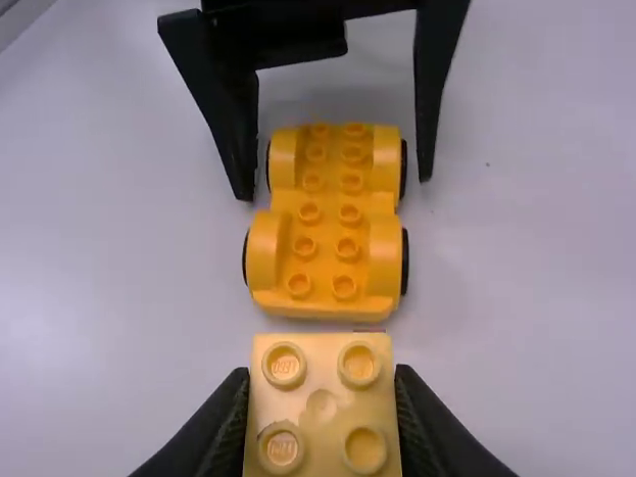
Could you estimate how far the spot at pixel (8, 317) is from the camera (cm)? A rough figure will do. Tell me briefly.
Looks like 17 centimeters.
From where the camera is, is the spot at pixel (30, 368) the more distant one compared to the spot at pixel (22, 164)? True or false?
False.
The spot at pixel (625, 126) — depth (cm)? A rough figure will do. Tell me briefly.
Around 20 centimeters.
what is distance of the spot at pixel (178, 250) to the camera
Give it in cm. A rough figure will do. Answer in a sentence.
That's 19 centimeters.
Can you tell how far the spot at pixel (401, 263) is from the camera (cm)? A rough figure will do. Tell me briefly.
Looks like 14 centimeters.
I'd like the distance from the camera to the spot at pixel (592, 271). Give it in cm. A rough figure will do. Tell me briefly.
16 centimeters from the camera.
